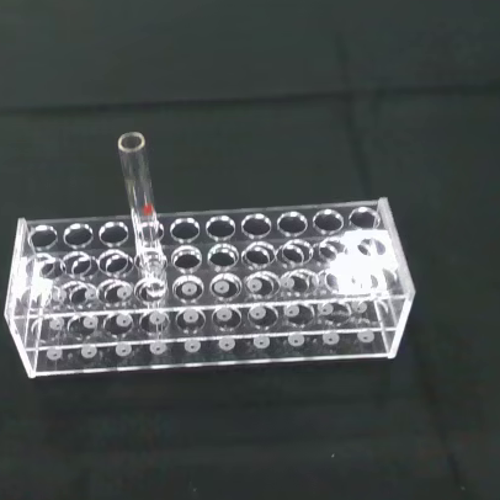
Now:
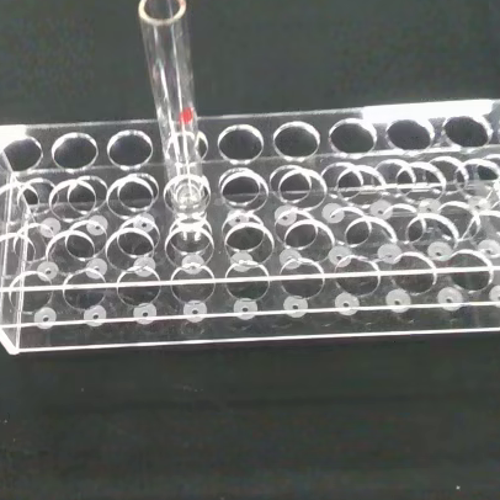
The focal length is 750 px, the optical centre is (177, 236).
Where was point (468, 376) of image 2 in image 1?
[343, 387]
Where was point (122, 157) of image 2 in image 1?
[108, 238]
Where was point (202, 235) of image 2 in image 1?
[160, 288]
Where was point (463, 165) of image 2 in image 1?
[326, 241]
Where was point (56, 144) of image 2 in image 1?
[66, 232]
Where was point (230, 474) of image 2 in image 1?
[179, 451]
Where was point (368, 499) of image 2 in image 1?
[272, 465]
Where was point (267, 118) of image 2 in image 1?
[203, 214]
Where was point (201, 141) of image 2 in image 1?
[159, 228]
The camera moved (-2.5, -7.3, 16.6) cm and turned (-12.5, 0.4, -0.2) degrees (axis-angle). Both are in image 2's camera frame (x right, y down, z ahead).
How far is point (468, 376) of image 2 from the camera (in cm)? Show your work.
Same point in image 1: (343, 387)
Lens distortion: small
Corrected for the turn = (343, 387) rotated by (12.5, -0.4, 0.2) degrees = (334, 222)
Disparity in y = 222 - 376 = -154 px
Pixels from centre = 222 - 236 = -14 px
Depth = (focal length × move down - pixels from centre × move ahead) / disparity = (750 × (-7.3) - (-14) × 16.6) / (-154) = (-5475 - (-232.4)) / (-154) = -5242.6 / (-154) = 34.0 cm
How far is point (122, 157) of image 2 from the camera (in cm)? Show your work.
Same point in image 1: (108, 238)
Lens distortion: small
Corrected for the turn = (108, 238) rotated by (12.5, -0.4, 0.2) degrees = (101, 72)
Disparity in y = 72 - 157 = -85 px
Pixels from centre = 72 - 236 = -164 px
Depth = (focal length × move down - pixels from centre × move ahead) / disparity = (750 × (-7.3) - (-164) × 16.6) / (-85) = (-5475 - (-2722.4)) / (-85) = -2752.6 / (-85) = 32.4 cm
